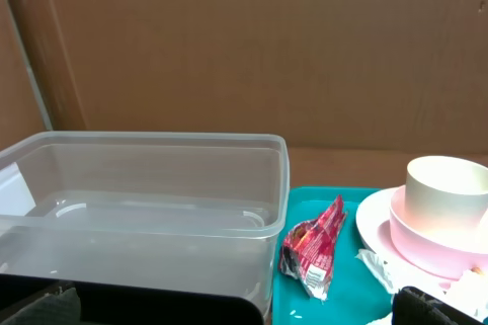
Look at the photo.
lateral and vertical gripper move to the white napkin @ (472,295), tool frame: 17.9 centimeters right; 11.3 centimeters down
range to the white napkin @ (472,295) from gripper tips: 24.1 centimeters
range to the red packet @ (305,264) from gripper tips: 23.8 centimeters
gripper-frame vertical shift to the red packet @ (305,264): 14.0 centimeters down
